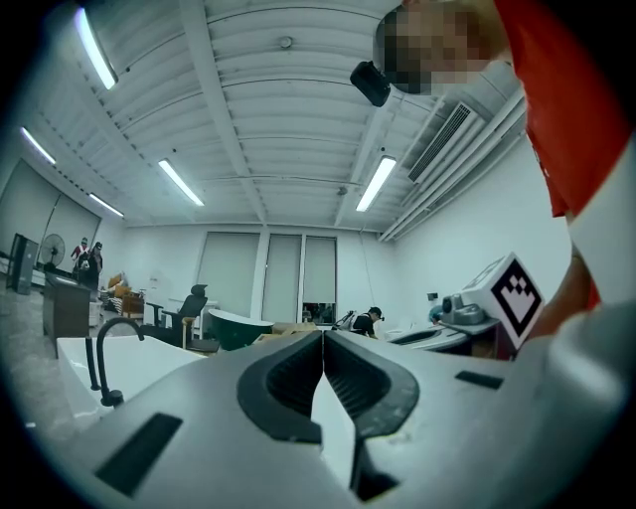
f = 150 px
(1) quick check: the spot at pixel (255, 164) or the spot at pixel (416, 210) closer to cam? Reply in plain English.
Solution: The spot at pixel (255, 164) is in front.
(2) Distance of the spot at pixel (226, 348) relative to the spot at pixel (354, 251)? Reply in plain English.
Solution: Approximately 3.53m.
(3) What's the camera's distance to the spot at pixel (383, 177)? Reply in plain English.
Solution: Its depth is about 1.93m.
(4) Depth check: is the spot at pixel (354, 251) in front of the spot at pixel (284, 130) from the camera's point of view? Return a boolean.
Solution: false
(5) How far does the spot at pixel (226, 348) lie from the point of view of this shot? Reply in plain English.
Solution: 2.22m.
